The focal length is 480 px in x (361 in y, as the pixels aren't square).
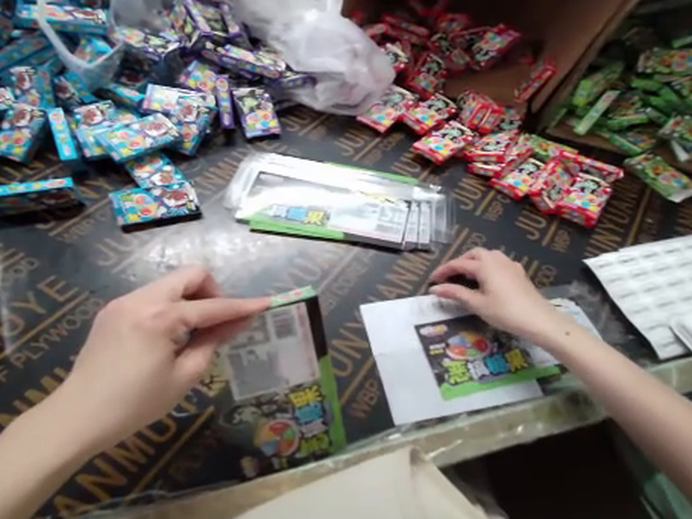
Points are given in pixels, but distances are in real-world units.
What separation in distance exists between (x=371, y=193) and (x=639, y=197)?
37.2cm

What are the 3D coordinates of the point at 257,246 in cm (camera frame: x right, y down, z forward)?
(-9.5, -2.0, 51.6)

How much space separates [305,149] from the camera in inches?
23.56

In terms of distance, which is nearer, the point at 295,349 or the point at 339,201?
the point at 295,349

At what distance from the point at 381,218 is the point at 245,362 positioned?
27.0 centimetres

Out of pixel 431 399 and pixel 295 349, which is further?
pixel 431 399

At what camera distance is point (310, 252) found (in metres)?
0.52

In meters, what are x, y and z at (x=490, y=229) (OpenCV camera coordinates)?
(0.172, -0.050, 0.570)

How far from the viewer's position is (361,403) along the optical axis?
1.484ft

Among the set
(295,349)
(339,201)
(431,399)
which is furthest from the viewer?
(339,201)

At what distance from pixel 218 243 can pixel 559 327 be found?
1.105 feet

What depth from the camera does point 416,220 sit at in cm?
54.7

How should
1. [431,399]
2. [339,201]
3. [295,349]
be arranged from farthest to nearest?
[339,201], [431,399], [295,349]

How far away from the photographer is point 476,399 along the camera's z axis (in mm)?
469

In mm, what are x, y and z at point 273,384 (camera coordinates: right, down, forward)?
(-50, 110, 357)

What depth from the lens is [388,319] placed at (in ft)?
1.61

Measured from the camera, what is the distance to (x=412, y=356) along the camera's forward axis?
47.7 centimetres

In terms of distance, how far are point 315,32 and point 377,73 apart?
4.25 inches

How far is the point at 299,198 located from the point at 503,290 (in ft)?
0.82

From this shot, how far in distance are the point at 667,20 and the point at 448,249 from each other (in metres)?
0.56

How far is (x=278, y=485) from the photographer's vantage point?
0.39m

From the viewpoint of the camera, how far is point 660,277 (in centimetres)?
54.9
